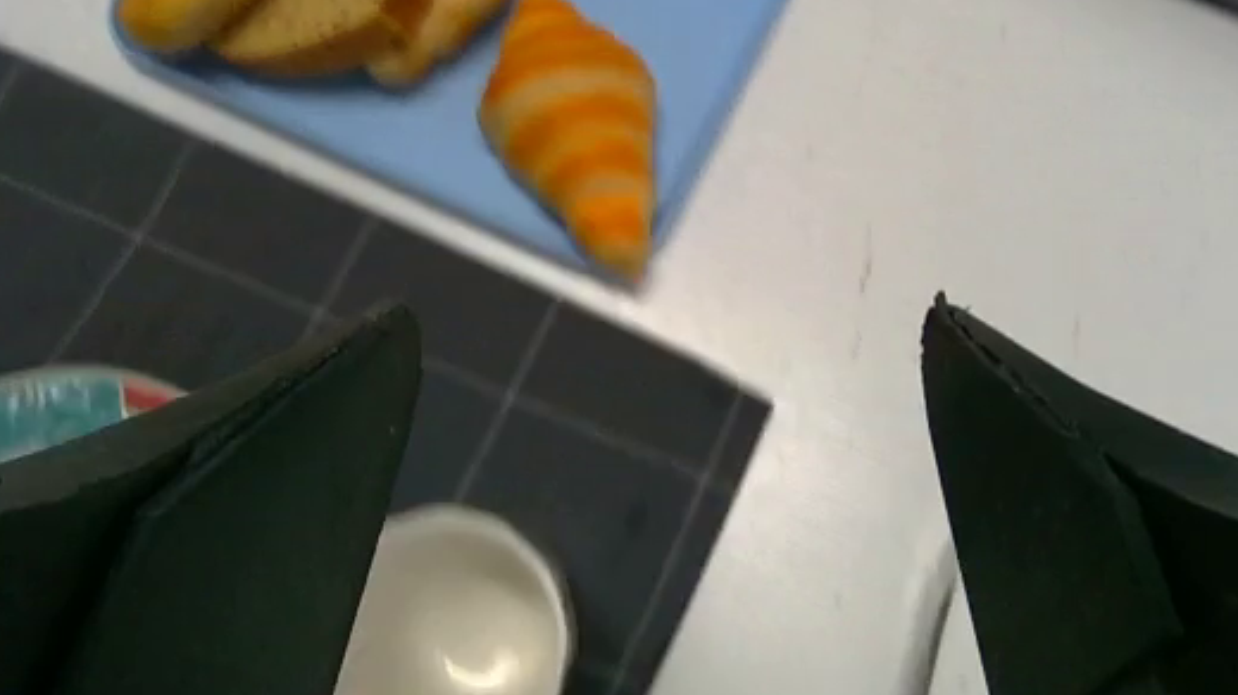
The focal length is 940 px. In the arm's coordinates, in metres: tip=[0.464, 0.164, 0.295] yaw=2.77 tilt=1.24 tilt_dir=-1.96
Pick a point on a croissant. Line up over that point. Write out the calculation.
Croissant: at (570, 101)
Going straight down, the gripper lands at: (668, 474)
Offset right in the picture ≈ -0.046 m
Offset up in the picture ≈ 0.152 m
Picture right, in the arm's axes = (cos(yaw), sin(yaw)) = (cos(2.77), sin(2.77)) = (-0.932, 0.363)
Picture up, in the arm's axes = (-sin(yaw), cos(yaw)) = (-0.363, -0.932)
Move = offset right × picture right + offset up × picture up = -0.046 × (-0.932, 0.363) + 0.152 × (-0.363, -0.932) = (-0.012, -0.158) m
Goal = tip + move = (0.464, 0.164) + (-0.012, -0.158) = (0.452, 0.006) m
Distance to move = √((-0.012)² + (-0.158)²) = 0.158 m
Already lined up (within 0.02 m)? 0.158 ≥ 0.02, so no
